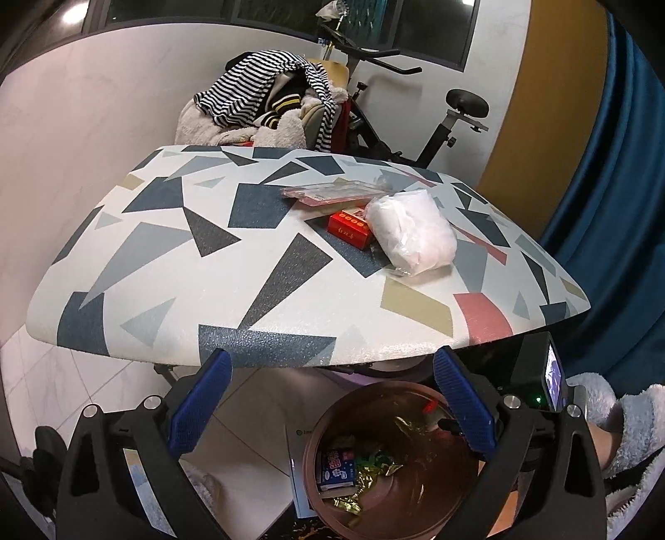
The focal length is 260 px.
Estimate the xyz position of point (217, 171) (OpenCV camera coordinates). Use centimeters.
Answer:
(-22.3, -20.8, 44.4)

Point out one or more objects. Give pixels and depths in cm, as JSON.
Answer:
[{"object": "patterned table", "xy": [175, 291], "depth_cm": 21.8}]

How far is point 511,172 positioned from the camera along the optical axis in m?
0.63

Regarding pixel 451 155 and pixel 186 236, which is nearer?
pixel 186 236

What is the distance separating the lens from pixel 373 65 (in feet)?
3.70

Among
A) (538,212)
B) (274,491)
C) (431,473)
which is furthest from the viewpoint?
(538,212)

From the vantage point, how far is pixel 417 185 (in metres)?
0.57

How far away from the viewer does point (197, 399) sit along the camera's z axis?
0.07 metres

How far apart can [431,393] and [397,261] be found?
229 mm

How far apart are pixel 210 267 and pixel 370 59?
147.2cm

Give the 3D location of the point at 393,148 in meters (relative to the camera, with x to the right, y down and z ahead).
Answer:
(0.376, -0.753, 1.352)

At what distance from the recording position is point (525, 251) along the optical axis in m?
0.44

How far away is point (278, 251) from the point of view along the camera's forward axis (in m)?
0.29

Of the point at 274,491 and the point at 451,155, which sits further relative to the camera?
the point at 451,155

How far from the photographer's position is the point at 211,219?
315 millimetres

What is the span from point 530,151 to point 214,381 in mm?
937

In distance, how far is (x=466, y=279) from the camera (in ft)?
1.04

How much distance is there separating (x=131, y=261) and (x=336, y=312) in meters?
0.24
